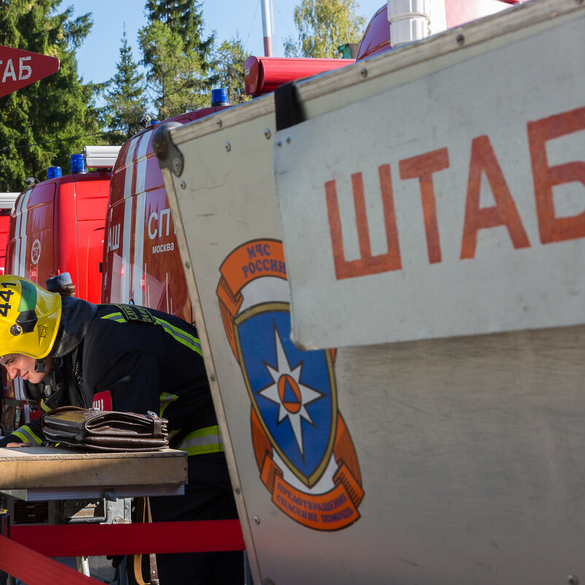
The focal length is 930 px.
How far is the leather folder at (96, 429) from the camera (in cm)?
251.0
